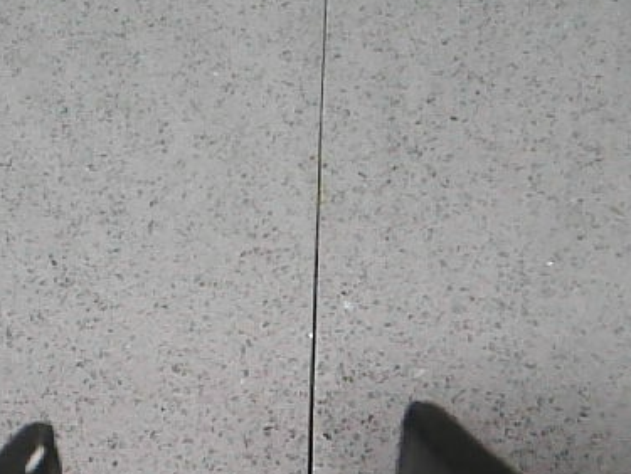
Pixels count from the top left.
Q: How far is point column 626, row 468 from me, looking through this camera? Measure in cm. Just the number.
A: 32.1
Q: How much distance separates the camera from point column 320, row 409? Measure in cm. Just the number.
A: 33.4
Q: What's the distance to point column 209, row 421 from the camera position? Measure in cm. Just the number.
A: 33.3
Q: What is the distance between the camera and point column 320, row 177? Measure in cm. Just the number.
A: 38.0
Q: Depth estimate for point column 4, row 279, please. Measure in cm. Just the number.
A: 36.5
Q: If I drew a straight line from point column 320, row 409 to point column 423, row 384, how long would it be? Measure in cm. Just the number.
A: 4.2
